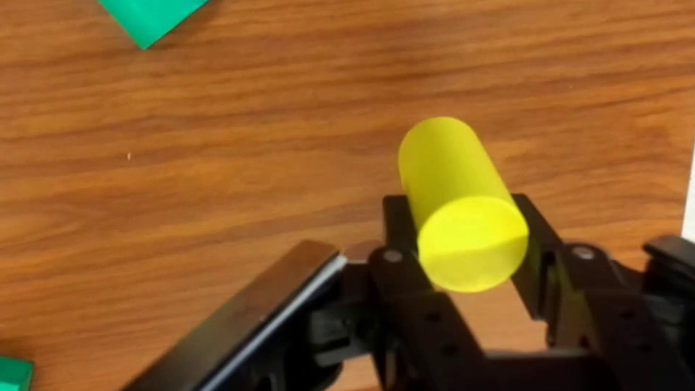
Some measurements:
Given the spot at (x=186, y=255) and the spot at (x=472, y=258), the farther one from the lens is the spot at (x=186, y=255).
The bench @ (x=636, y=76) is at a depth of 8.5 inches.
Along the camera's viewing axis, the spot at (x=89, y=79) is 8.2 inches out.
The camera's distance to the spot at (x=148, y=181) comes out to 8.9 inches.
